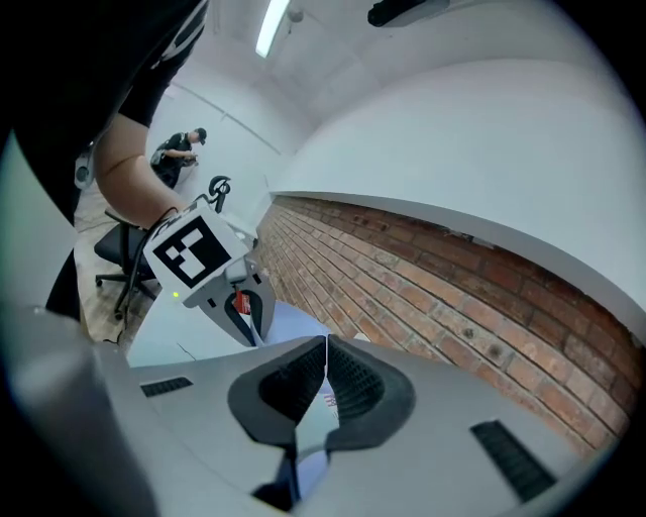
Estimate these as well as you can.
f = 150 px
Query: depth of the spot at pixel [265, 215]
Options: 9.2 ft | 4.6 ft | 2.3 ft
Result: 9.2 ft
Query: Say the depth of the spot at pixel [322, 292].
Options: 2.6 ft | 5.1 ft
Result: 2.6 ft
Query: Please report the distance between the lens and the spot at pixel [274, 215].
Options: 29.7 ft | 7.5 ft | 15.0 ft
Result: 7.5 ft
